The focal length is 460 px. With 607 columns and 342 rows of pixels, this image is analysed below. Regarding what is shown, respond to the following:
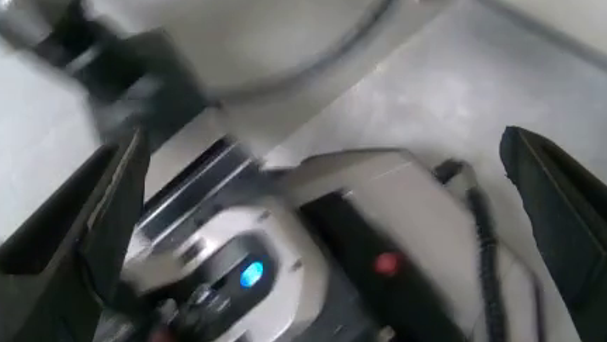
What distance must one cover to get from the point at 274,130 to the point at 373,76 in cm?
26.2

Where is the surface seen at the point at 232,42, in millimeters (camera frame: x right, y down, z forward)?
(-133, -241, 853)

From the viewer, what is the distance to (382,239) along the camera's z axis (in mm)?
766

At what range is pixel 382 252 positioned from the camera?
75.8 cm

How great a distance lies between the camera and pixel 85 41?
58.1 cm

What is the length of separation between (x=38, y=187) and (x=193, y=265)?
0.49 m

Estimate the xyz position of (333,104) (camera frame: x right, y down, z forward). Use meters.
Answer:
(0.073, -0.157, 1.088)

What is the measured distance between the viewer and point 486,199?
82.4 cm

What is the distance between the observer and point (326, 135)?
3.531 feet

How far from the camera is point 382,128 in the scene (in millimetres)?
996

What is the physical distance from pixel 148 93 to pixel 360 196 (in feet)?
1.25

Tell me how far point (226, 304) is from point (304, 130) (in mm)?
619

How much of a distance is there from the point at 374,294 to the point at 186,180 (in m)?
0.35

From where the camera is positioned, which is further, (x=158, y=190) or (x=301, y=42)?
(x=301, y=42)

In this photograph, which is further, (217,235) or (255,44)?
(255,44)

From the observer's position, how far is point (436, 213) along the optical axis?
2.537 feet

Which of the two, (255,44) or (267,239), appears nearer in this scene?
(267,239)

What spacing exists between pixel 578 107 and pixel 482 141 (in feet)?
0.56

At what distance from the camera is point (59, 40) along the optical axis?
1.823ft

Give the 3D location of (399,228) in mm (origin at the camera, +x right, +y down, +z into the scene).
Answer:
(161, 96, 770)

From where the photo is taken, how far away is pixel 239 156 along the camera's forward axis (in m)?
0.60
